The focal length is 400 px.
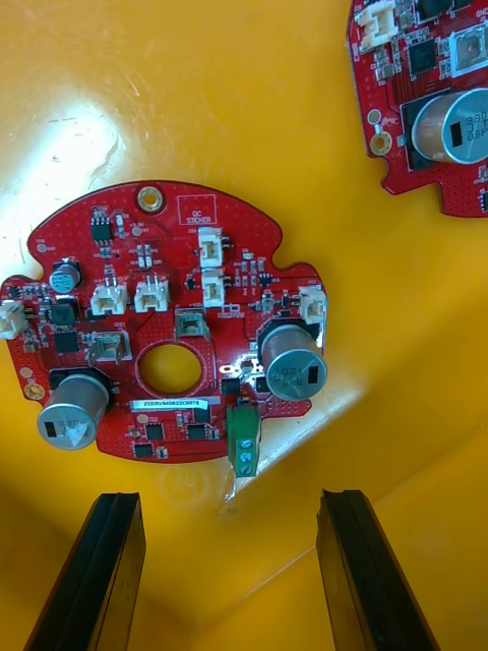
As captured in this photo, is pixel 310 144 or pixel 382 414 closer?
pixel 310 144

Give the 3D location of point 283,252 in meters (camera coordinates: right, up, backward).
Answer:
(0.015, 0.019, -0.120)

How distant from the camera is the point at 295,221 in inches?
4.61

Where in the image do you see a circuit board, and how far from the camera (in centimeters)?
(173,305), 11.1 centimeters

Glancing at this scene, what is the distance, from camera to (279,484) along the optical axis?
143 millimetres

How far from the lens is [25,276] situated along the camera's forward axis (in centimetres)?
10.7

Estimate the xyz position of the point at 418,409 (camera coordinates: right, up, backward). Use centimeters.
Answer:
(6.3, -3.2, -13.7)

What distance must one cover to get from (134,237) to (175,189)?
0.053ft

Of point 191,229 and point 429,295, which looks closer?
point 191,229

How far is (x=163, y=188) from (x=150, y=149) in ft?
0.07

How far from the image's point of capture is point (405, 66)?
0.10m

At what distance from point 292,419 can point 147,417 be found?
4.8 cm

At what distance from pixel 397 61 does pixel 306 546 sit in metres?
0.16

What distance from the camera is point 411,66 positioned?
98mm

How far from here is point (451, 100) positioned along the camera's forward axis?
0.297 feet

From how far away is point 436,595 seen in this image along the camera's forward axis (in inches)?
4.87

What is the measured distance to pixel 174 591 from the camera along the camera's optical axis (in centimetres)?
15.5

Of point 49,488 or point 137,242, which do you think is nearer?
point 137,242
